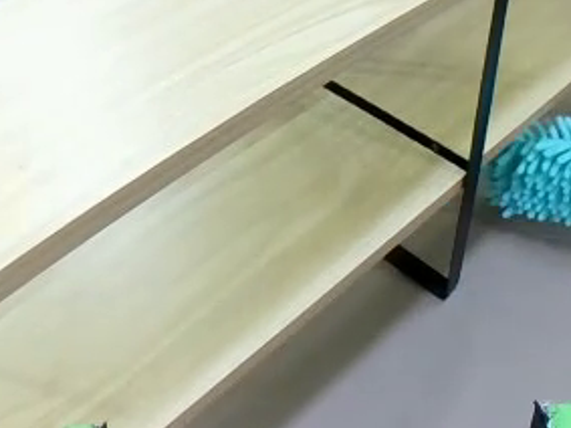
The surface at column 511, row 364 to the surface at column 198, row 221, how far?
Options: 41.9 cm | 29.8 cm
29.8 cm
The surface at column 549, row 223 or the surface at column 511, row 364, farther from camera?
Options: the surface at column 511, row 364 | the surface at column 549, row 223
the surface at column 549, row 223
What's the depth of the surface at column 89, row 170 in this frame?
Options: 42.5 cm | 29.8 cm
29.8 cm
